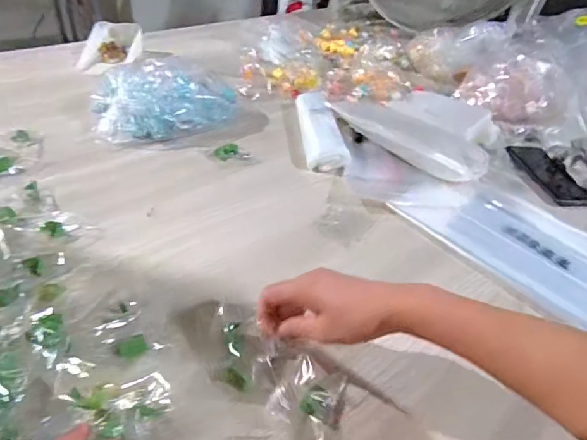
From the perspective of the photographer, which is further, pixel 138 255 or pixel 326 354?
pixel 138 255

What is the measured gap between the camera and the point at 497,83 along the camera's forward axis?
32.70 inches

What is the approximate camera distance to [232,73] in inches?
42.48

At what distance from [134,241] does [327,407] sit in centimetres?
31.5

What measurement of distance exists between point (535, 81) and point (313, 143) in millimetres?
415

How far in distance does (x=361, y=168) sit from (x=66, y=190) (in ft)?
1.39

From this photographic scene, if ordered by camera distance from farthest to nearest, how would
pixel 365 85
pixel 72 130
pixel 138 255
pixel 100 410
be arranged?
pixel 365 85
pixel 72 130
pixel 138 255
pixel 100 410

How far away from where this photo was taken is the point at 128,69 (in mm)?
728

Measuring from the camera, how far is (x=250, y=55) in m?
1.01

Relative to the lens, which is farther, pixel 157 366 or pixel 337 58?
pixel 337 58

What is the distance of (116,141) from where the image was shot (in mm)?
707

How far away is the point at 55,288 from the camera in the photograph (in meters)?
0.46

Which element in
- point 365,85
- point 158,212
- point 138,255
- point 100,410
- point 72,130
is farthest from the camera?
point 365,85

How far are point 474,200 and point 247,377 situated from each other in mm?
449

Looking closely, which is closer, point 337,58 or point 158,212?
point 158,212

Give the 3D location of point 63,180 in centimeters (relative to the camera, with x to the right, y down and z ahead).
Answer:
(-31.8, -5.5, 62.8)

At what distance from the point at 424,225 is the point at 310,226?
156mm

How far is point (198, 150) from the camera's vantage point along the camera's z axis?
0.71 m

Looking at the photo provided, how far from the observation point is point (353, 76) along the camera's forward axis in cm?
94.5

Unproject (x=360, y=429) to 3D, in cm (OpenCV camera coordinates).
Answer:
(5.9, 18.2, 39.5)

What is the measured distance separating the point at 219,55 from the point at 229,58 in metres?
0.03

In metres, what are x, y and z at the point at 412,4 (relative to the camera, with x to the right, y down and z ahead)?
(0.298, -0.541, 1.138)

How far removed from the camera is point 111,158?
68.7 cm
